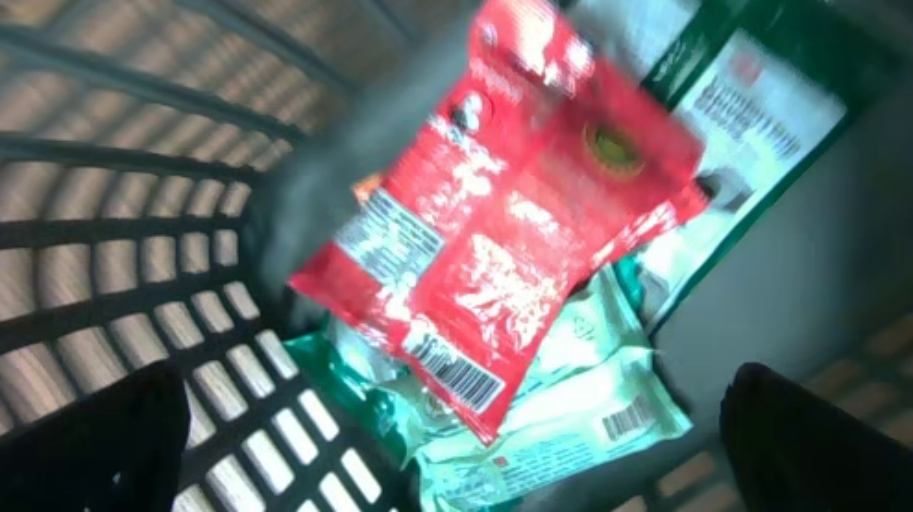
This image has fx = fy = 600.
end effector tip to the red bag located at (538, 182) distance: 6.3 inches
